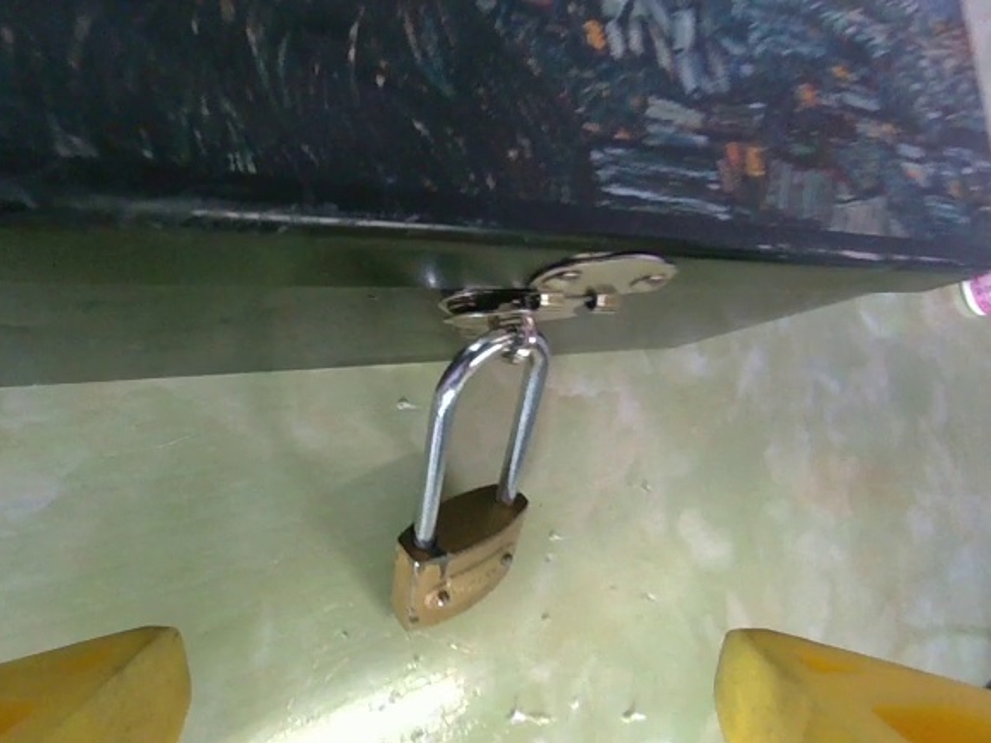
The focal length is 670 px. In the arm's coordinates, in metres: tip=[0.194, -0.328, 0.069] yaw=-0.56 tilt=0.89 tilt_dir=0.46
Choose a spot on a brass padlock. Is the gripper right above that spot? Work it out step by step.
Brass padlock: pixel (456, 552)
Spot straight below the gripper: (308, 597)
Offset right in the picture ≈ 0.020 m
Offset up in the picture ≈ 0.010 m
Picture right, in the arm's axes = (cos(yaw), sin(yaw)) = (cos(-0.56), sin(-0.56)) = (0.847, -0.531)
Picture up, in the arm's axes = (-sin(yaw), cos(yaw)) = (0.531, 0.847)
Move = offset right · picture right + offset up · picture up = 0.020 · (0.847, -0.531) + 0.010 · (0.531, 0.847) = (0.022, -0.002) m
Goal = tip + move = (0.194, -0.328) + (0.022, -0.002) = (0.216, -0.330) m
Length of the move = √(0.022² + (-0.002)²) = 0.022 m
Lined up (within 0.02 m)? 0.022 ≥ 0.02, so no
